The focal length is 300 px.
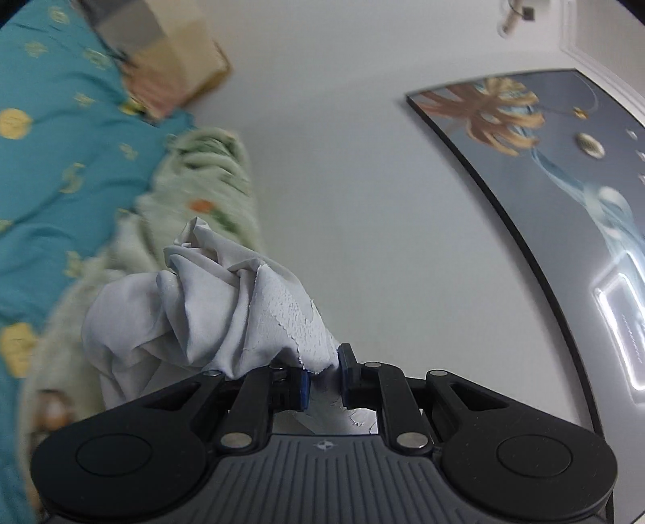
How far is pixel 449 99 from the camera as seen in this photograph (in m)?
0.889

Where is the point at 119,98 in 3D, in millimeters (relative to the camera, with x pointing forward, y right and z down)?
(524, -527, -465)

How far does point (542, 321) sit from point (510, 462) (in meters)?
0.654

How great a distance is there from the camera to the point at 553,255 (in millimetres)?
565

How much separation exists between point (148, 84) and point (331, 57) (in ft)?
2.599

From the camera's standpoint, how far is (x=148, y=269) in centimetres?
34.5

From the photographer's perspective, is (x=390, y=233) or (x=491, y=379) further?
(x=390, y=233)

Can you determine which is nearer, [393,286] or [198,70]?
[393,286]

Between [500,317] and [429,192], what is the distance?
382 mm

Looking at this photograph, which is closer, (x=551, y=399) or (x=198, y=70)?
(x=551, y=399)

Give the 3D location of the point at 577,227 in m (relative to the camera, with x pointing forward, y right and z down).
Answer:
(0.564, 0.656, -0.140)

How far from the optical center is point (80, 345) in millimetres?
240

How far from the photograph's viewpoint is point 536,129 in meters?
0.721

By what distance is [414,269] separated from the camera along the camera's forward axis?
67.6cm

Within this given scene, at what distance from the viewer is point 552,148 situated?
67.4cm

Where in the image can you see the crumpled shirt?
(210, 306)

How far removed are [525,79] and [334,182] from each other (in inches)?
39.25

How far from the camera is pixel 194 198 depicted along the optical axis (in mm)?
487
